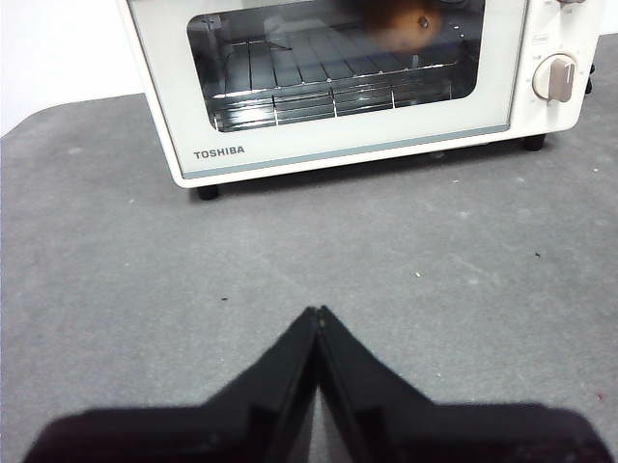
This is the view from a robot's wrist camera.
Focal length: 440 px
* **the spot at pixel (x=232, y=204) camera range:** 40cm.
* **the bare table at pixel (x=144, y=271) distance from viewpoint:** 33cm.
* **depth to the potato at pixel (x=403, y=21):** 33cm.
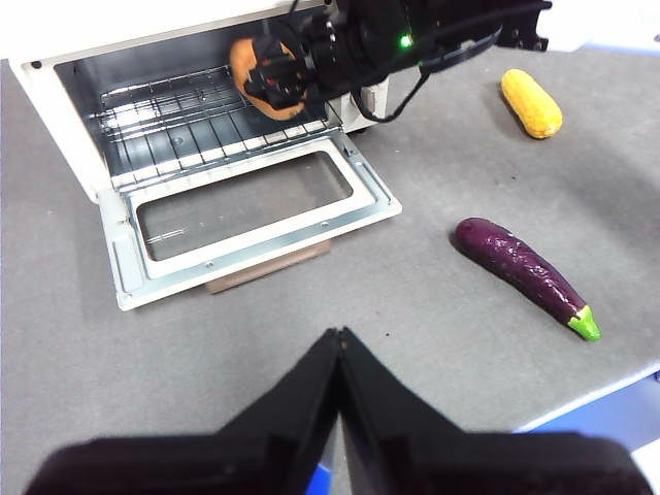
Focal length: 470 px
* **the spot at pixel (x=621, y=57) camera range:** 75cm.
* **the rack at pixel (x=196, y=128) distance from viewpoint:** 58cm.
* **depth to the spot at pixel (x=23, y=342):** 45cm.
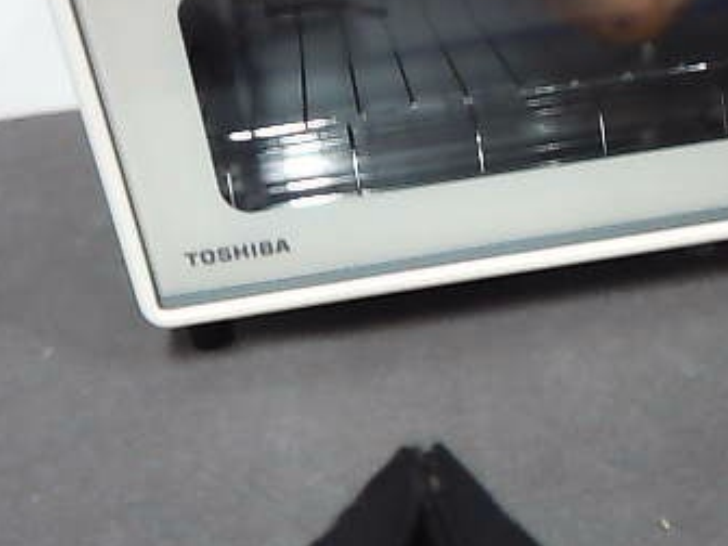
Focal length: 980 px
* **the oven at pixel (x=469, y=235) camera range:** 40cm.
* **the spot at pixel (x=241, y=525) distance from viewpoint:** 33cm.
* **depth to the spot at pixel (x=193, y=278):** 40cm.
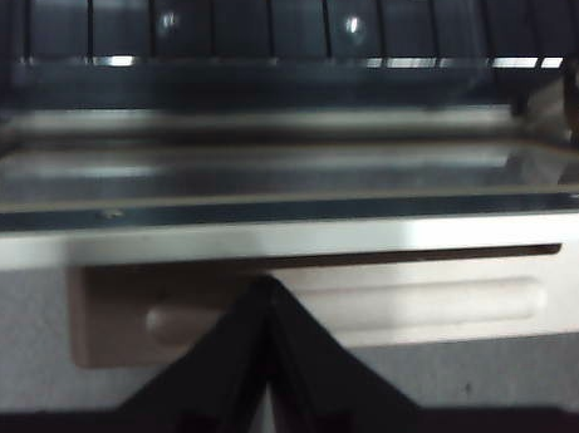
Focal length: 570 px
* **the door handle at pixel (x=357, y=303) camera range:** 19cm.
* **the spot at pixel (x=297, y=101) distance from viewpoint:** 27cm.
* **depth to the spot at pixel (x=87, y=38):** 23cm.
